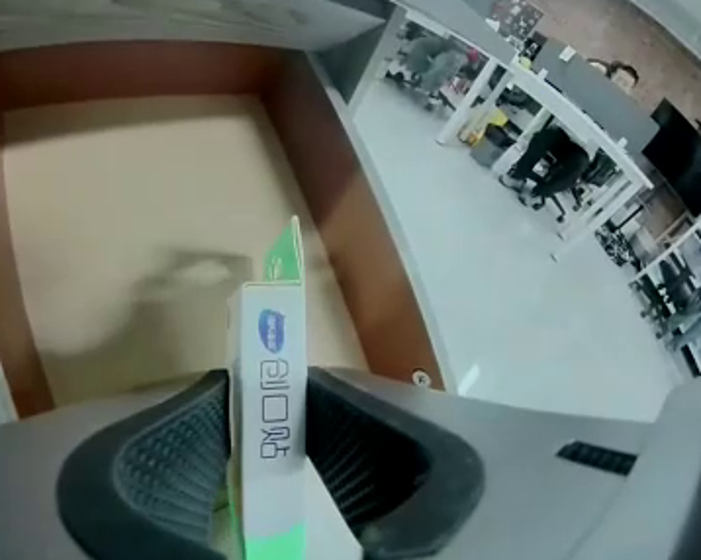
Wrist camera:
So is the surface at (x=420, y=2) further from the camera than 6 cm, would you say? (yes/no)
Yes.
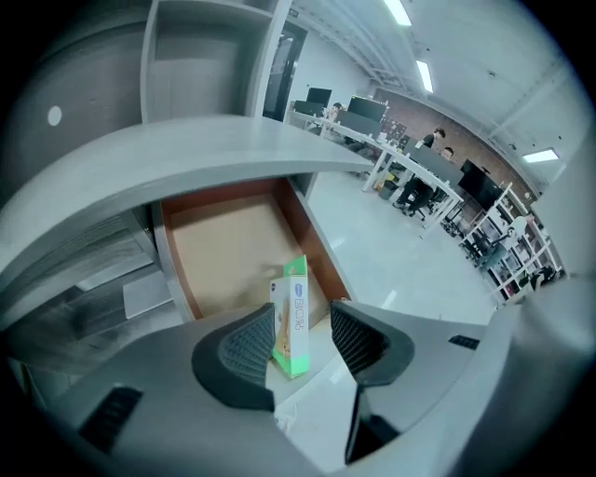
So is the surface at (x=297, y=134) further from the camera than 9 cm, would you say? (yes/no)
Yes.
